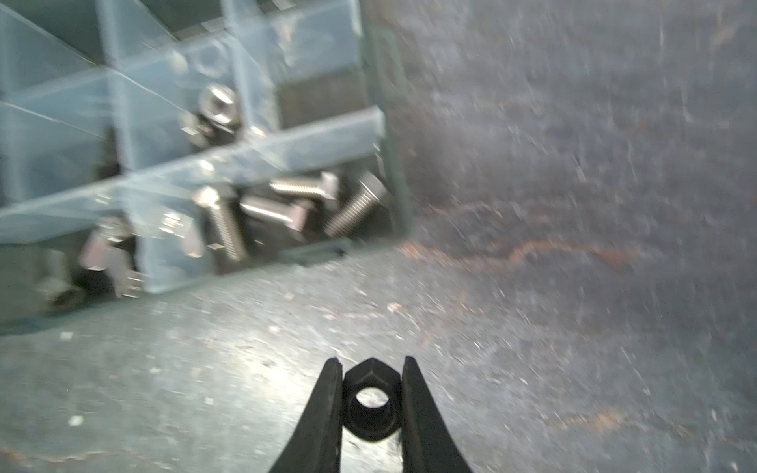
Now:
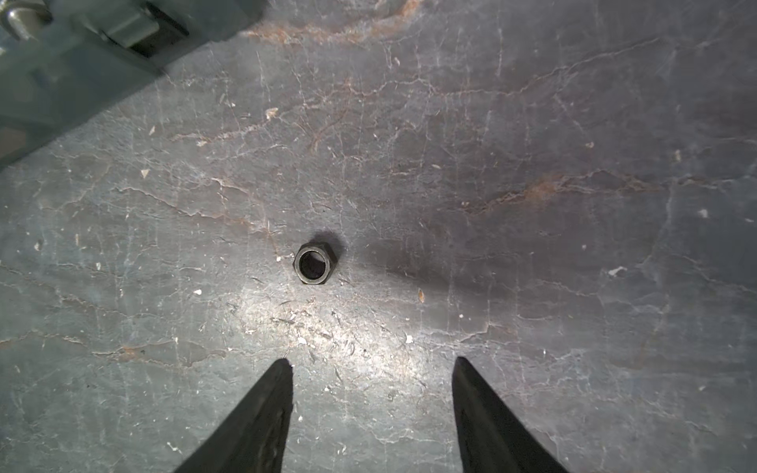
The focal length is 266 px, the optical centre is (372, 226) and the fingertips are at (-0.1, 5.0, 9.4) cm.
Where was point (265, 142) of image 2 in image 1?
[385, 329]
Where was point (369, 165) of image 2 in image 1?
[468, 368]
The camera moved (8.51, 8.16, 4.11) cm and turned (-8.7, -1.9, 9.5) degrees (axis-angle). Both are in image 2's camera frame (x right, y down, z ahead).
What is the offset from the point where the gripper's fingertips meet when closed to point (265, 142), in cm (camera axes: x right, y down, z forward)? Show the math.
Match in image 1: (385, 329)
Lens distortion: small
Corrected for the turn = (385, 329) rotated by (8.7, 1.9, -9.5) degrees = (406, 281)
Disparity in x = 406 − 265 = 141 px
Pixels from centre = 406 − 372 = 34 px
Depth = (focal length × move right − pixels from centre × move ahead) / disparity = (266 × 8.51 − 34 × 4.11) / 141 = (2263.66 − 139.74) / 141 = 2123.92 / 141 = 15.1 cm
Right of the camera ≈ -6.0 cm
Down from the camera ≈ -4.4 cm
From the fingertips = (right, down, depth) − fingertips = (-6.0, -4.4, 15.1) − (-0.1, 5.0, 9.4) = (-5.9, -9.4, 5.7) cm
Is that point where the fingertips would close? no
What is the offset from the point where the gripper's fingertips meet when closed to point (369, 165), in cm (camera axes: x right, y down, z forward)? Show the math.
Match in image 1: (468, 368)
Lens distortion: small, but non-square pixels can throw off triangulation
Depth ≈ 14.7 cm
Right of the camera ≈ -0.2 cm
Down from the camera ≈ -3.1 cm
From the fingertips = (right, down, depth) − fingertips = (-0.2, -3.1, 14.7) − (-0.1, 5.0, 9.4) = (-0.1, -8.1, 5.3) cm
Is that point where the fingertips would close? no
